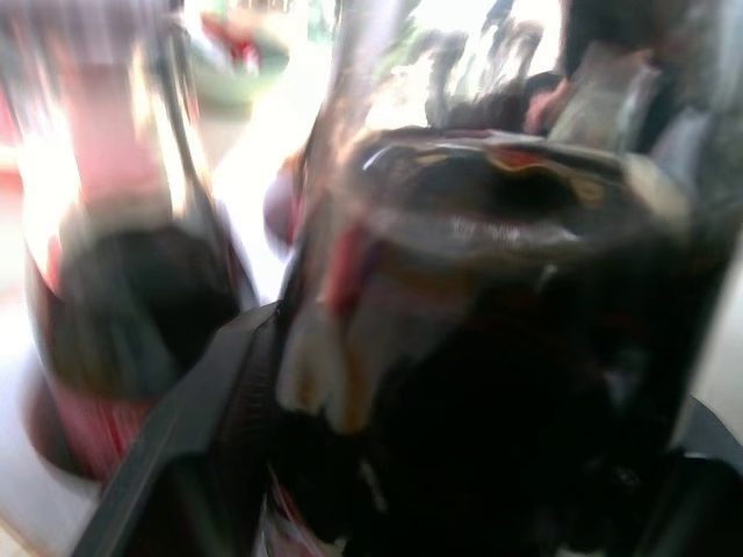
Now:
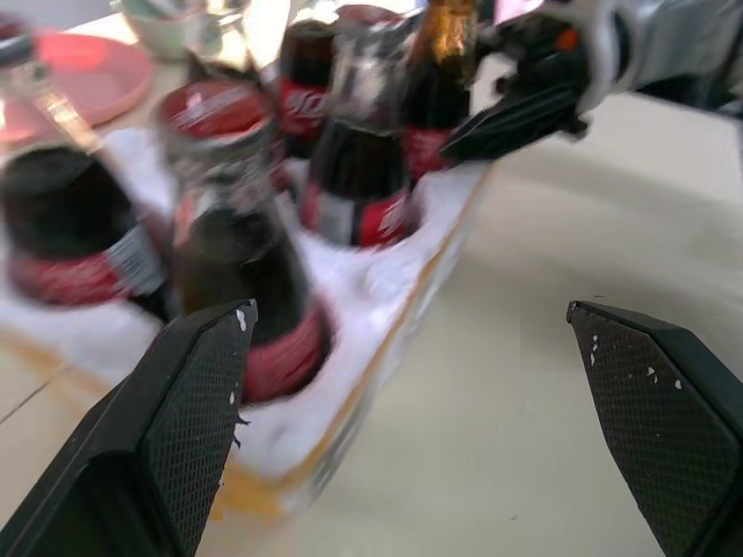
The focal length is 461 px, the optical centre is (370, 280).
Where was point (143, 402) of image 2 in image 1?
on the gripper
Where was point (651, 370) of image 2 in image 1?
on the gripper
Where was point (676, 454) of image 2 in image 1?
on the gripper
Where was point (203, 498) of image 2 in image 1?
on the gripper
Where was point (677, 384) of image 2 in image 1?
on the gripper
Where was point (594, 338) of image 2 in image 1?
on the gripper
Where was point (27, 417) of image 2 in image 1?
out of view
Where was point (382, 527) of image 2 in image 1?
out of view
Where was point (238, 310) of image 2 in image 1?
on the gripper
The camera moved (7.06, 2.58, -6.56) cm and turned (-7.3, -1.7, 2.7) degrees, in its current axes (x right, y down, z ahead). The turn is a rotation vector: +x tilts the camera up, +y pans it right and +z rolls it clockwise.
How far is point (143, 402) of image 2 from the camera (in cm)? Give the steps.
In image 1: it moves with the camera, so can't triangulate
Estimated depth ≈ 6.2 cm
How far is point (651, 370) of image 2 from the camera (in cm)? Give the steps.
In image 1: it moves with the camera, so can't triangulate
Estimated depth ≈ 7.3 cm
